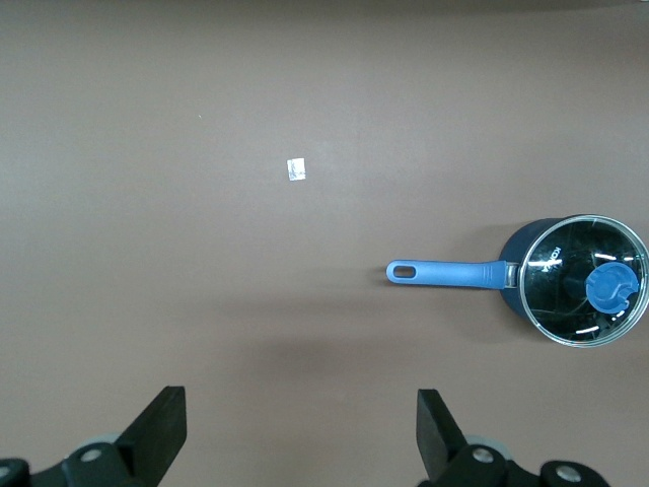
To bring the jaws onto the pot @ (519, 254) vertically in the wrist view, the gripper should travel 0.023 m up.
Centering the tool tip on the pot @ (519, 254) calls for a sideways translation of 0.265 m to the right.
Along its own axes, the gripper should go toward the small white scrap @ (297, 170) by 0.034 m to the left and 0.138 m up.
The forward distance from the fingertips along the gripper's pointing direction to the pot @ (519, 254) is 0.359 m.
The forward offset of the small white scrap @ (297, 170) from the gripper's fingertips along the approach axis is 0.426 m.
